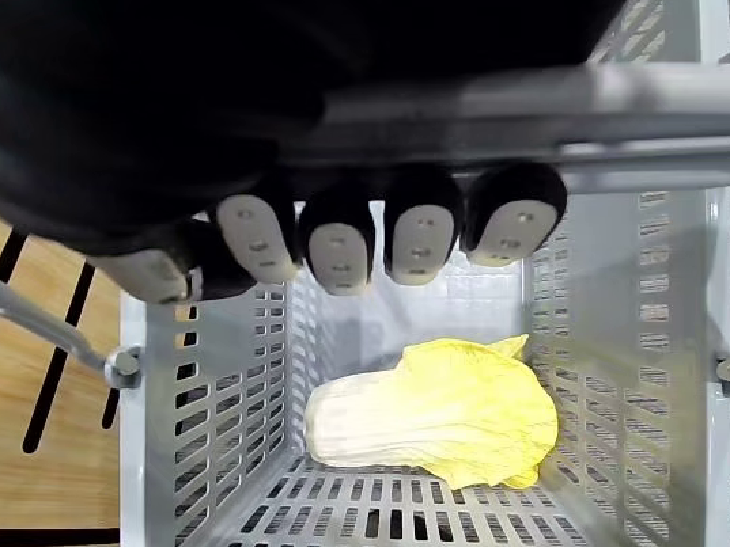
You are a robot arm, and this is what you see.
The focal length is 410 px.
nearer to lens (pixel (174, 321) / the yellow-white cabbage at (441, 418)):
Pixel (174, 321)
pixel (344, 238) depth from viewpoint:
3.3 inches
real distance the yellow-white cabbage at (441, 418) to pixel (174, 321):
8.7 inches
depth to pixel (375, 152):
3.2 inches
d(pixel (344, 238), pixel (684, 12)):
8.5 inches
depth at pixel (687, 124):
3.0 inches
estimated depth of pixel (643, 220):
9.2 inches
